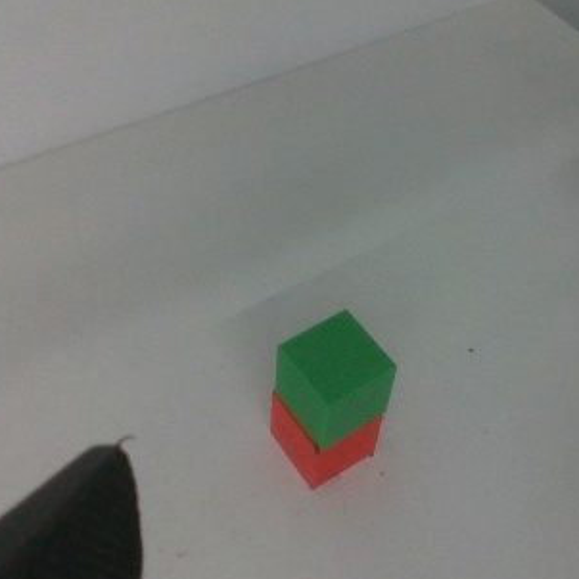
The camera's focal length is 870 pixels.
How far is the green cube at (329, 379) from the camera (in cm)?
52.2
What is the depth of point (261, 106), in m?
0.786
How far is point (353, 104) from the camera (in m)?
0.799
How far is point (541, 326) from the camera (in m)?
0.653
